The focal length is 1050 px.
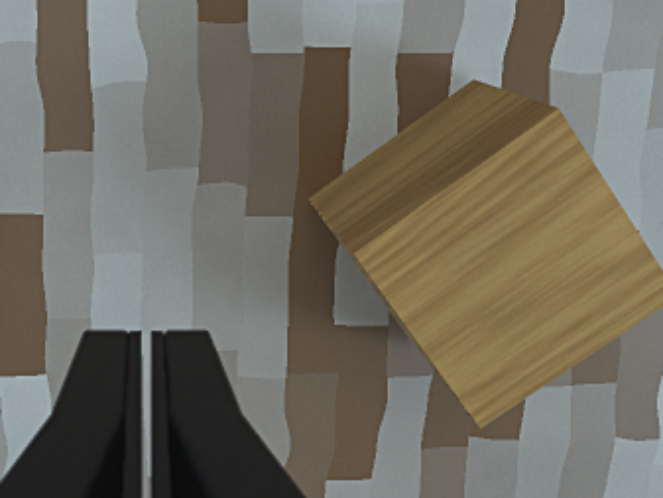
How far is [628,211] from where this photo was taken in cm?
29.1

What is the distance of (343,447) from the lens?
0.964 ft

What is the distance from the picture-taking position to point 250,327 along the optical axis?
0.279m

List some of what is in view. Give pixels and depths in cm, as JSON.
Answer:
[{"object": "block", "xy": [494, 245], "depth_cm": 23.1}]

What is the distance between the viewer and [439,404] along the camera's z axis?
0.296 metres

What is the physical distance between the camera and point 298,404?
0.288 metres
